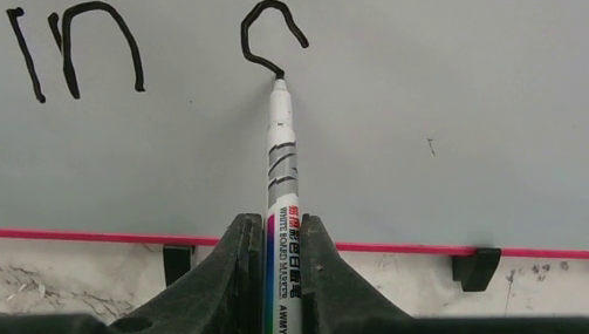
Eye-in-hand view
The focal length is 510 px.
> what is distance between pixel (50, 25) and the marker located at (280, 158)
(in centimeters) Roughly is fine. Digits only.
10
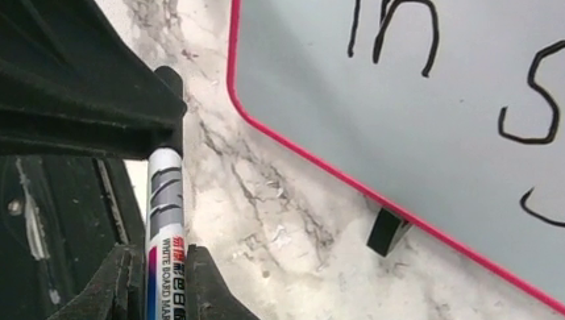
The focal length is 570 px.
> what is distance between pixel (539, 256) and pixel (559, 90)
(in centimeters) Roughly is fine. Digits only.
9
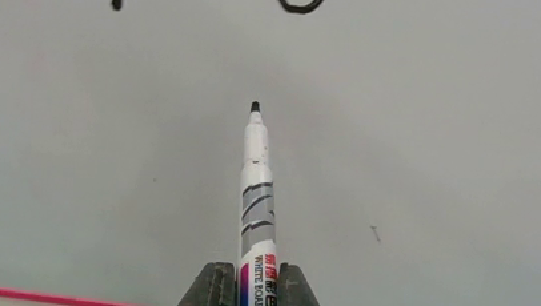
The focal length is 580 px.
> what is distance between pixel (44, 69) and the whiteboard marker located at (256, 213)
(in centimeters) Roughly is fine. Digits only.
14
